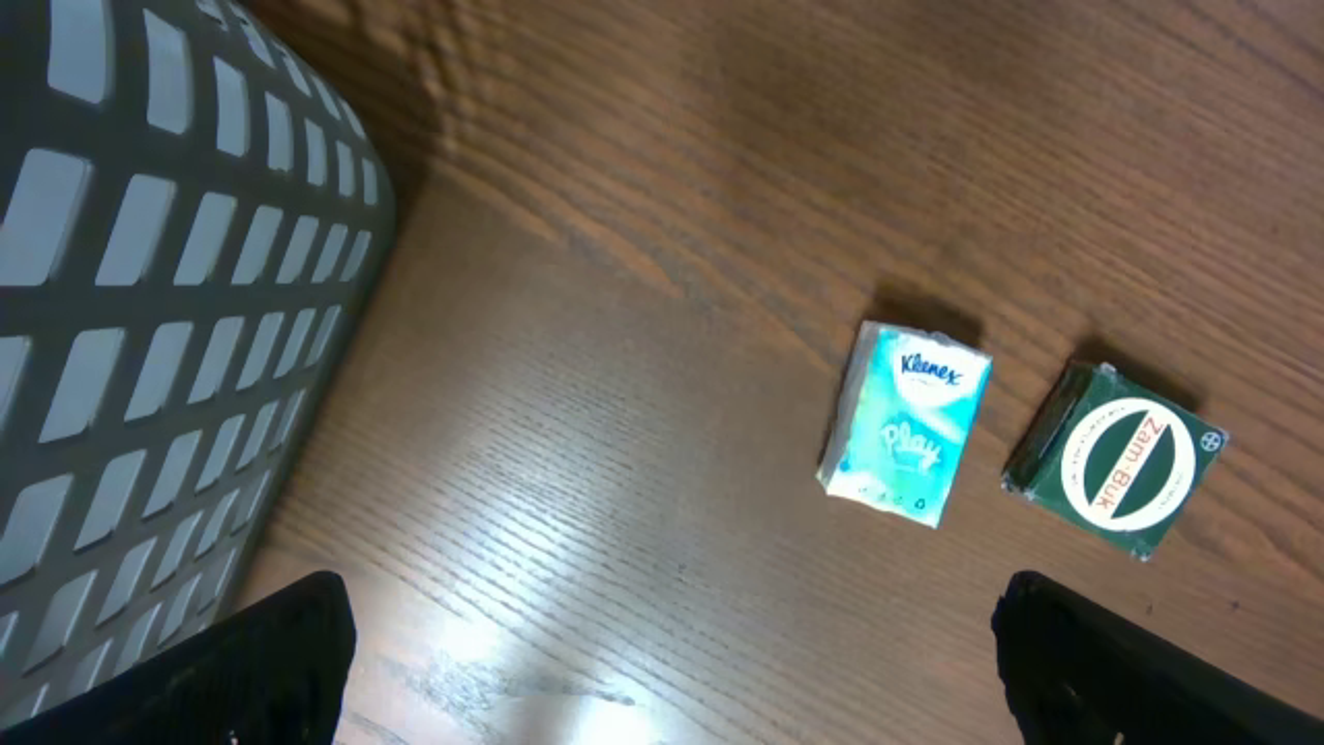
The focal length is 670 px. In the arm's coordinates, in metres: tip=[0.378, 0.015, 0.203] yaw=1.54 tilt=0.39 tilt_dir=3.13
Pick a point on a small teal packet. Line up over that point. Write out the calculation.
Small teal packet: at (917, 375)
Spot straight below the gripper: (669, 415)
Gap right in the picture ≈ 0.101 m
Gap up in the picture ≈ 0.021 m
Picture right, in the arm's axes = (cos(yaw), sin(yaw)) = (cos(1.54), sin(1.54)) = (0.031, 1.000)
Picture up, in the arm's axes = (-sin(yaw), cos(yaw)) = (-1.000, 0.031)
Move = gap right × picture right + gap up × picture up = 0.101 × (0.031, 1.000) + 0.021 × (-1.000, 0.031) = (-0.018, 0.102) m
Goal = tip + move = (0.378, 0.015) + (-0.018, 0.102) = (0.360, 0.117) m
Distance to move = √((-0.018)² + 0.102²) = 0.104 m
Lined up before moving (within 0.02 m)? 0.104 ≥ 0.02, so no
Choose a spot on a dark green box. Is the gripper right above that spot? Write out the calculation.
Dark green box: at (1114, 456)
Spot straight below the gripper: (669, 415)
Gap right in the picture ≈ 0.185 m
Gap up in the picture ≈ -0.012 m
Picture right, in the arm's axes = (cos(yaw), sin(yaw)) = (cos(1.54), sin(1.54)) = (0.031, 1.000)
Picture up, in the arm's axes = (-sin(yaw), cos(yaw)) = (-1.000, 0.031)
Move = gap right × picture right + gap up × picture up = 0.185 × (0.031, 1.000) + (-0.012) × (-1.000, 0.031) = (0.018, 0.185) m
Goal = tip + move = (0.378, 0.015) + (0.018, 0.185) = (0.396, 0.200) m
Distance to move = √(0.018² + 0.185²) = 0.186 m
Lined up (within 0.02 m)? 0.186 ≥ 0.02, so no
